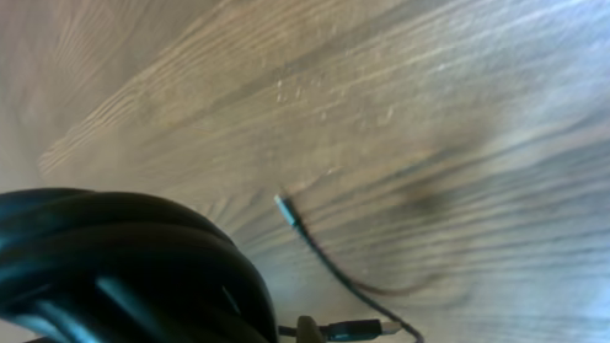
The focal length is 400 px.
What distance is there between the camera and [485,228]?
0.245 meters

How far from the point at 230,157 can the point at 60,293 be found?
321mm

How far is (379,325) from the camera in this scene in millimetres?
312

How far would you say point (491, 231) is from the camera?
0.796 feet

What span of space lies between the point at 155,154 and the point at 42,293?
0.432 meters

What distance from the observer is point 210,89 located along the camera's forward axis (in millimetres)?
375

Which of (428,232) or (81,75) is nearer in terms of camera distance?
(428,232)

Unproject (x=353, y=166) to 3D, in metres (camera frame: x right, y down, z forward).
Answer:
(0.035, -0.003, 0.295)

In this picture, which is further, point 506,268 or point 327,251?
point 327,251

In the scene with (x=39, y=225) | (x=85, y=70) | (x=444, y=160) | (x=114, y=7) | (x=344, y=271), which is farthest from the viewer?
(x=85, y=70)

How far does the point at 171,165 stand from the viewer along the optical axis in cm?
45.4

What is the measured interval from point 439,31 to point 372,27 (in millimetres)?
44

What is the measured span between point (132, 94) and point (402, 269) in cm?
37.0

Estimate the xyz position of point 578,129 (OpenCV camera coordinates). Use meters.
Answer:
(0.136, -0.021, 0.204)

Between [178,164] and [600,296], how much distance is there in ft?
1.261

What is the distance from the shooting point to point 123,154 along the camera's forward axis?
527 millimetres

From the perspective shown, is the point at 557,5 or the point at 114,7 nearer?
the point at 557,5

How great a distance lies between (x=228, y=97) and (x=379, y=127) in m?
0.154

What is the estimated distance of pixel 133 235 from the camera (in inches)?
2.80

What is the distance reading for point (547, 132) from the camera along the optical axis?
0.696ft

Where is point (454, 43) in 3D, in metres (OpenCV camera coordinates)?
(0.084, -0.072, 0.231)

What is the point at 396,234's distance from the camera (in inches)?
11.23

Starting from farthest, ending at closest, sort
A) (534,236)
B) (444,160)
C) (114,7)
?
(114,7)
(444,160)
(534,236)
